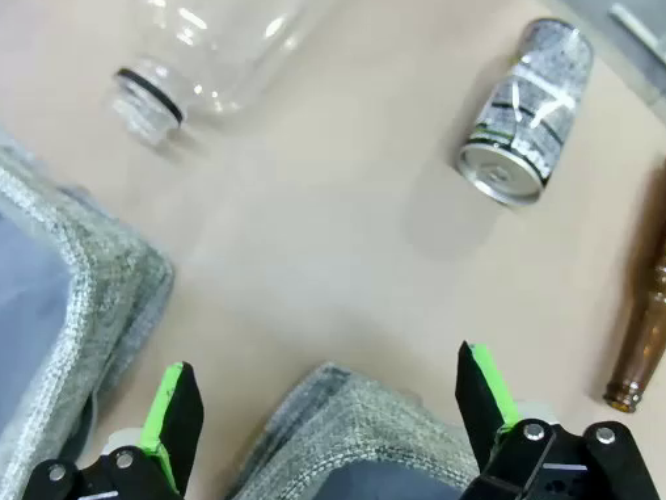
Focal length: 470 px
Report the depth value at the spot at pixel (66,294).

0.221 m

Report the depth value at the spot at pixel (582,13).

1.439 m

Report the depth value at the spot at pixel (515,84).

0.241 m

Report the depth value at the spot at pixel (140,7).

0.250 m

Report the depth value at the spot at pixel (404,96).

0.272 m

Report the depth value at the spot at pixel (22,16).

0.236 m

